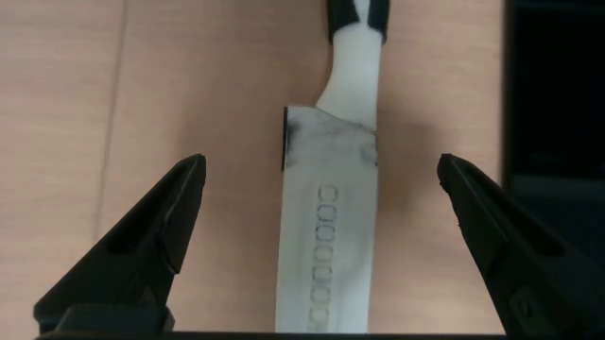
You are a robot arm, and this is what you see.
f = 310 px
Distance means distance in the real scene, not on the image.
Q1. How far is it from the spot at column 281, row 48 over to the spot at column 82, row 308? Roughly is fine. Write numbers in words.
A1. Fourteen centimetres.

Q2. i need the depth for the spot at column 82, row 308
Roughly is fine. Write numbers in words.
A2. Six centimetres.

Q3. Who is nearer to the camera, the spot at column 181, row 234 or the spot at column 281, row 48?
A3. The spot at column 181, row 234.

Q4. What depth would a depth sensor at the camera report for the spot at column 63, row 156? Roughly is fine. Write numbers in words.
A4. Sixteen centimetres.

